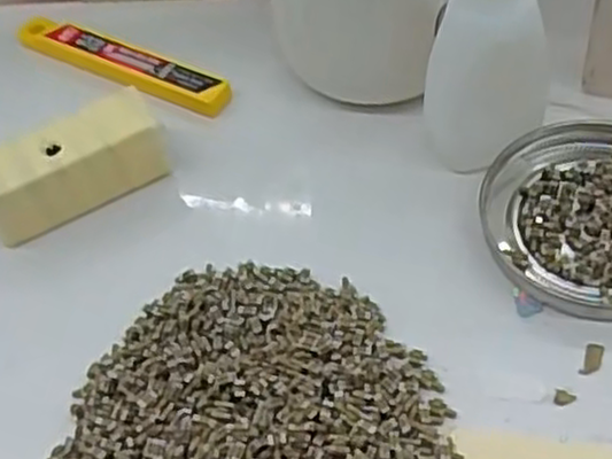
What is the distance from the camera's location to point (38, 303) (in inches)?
11.88

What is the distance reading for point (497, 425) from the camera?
24.8 centimetres

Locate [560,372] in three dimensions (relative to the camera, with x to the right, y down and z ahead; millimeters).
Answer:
(77, 44, 256)

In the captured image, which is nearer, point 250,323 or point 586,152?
point 250,323

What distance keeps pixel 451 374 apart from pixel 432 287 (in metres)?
0.033

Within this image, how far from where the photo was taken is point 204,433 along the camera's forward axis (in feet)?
0.818

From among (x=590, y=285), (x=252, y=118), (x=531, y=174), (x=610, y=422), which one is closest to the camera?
(x=610, y=422)

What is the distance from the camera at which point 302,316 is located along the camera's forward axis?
27.4 cm

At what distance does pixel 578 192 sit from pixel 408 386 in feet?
0.313

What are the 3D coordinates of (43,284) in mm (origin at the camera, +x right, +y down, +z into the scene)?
(-92, 19, 306)

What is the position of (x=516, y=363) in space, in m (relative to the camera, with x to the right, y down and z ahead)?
(0.065, 0.041, 0.260)

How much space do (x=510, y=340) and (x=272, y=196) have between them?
0.102 m

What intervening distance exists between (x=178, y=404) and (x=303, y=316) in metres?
0.048

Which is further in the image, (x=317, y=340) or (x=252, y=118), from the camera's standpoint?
(x=252, y=118)

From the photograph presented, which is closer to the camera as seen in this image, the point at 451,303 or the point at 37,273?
the point at 451,303

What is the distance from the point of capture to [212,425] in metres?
0.251

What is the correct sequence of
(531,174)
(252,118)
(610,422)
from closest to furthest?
(610,422), (531,174), (252,118)

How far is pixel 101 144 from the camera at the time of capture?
0.300 metres

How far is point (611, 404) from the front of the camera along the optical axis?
24.7cm

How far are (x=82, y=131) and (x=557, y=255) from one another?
0.170 metres

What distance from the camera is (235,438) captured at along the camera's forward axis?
0.244 m

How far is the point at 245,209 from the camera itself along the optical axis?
1.020ft

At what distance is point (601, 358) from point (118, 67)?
0.717ft
